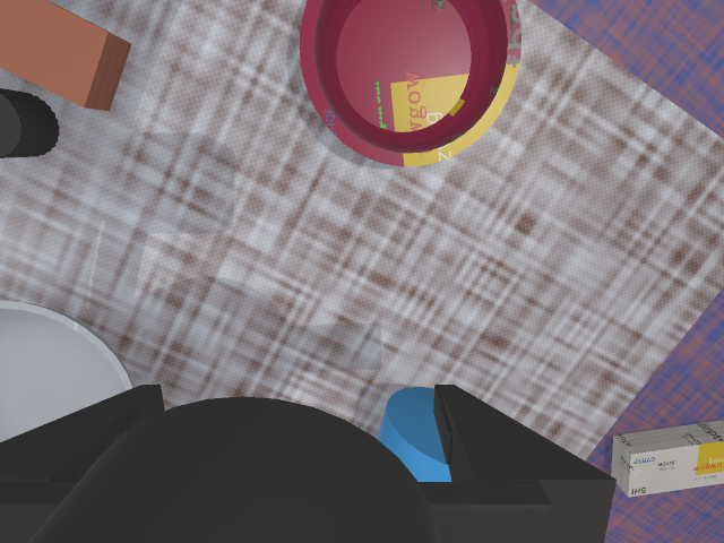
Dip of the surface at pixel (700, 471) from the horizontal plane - 0°
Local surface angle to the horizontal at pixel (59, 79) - 0°
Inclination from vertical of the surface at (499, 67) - 14°
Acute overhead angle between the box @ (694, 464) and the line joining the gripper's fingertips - 6°
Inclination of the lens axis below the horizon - 73°
